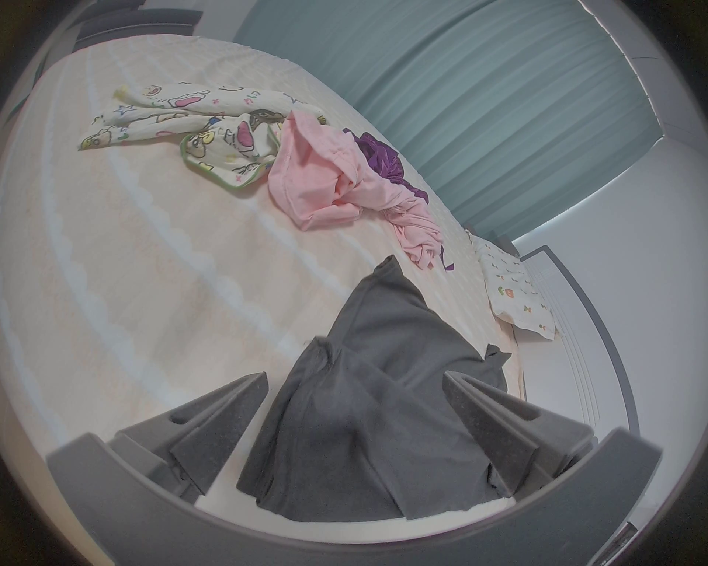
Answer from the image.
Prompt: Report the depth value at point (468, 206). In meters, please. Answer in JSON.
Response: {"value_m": 1.300}

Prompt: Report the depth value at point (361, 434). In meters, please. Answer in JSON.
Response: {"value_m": 0.138}

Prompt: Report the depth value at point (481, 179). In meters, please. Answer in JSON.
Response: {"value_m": 1.137}

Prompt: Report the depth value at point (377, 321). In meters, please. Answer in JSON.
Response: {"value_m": 0.208}

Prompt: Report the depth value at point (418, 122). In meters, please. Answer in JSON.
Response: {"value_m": 1.034}

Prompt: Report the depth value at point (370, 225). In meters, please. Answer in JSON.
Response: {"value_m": 0.302}

